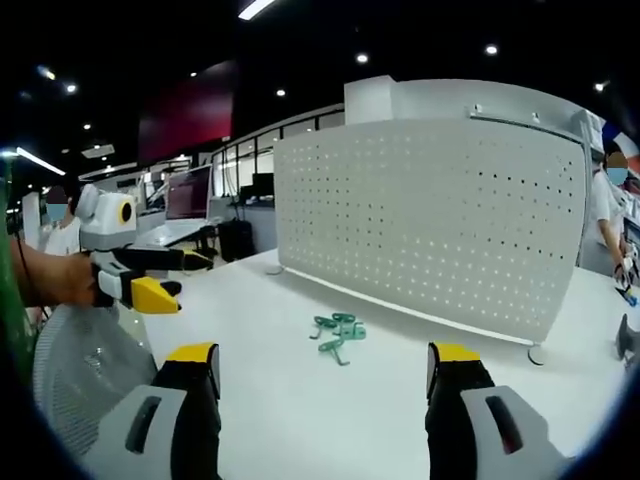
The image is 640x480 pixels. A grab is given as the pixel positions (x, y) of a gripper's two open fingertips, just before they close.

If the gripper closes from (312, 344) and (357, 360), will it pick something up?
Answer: No

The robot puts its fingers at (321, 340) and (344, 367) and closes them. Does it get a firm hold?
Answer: Yes

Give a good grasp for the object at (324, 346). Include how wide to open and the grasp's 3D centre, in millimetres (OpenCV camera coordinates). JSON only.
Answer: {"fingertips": [[311, 350], [349, 345]], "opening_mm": 61, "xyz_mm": [12, 159, 308]}

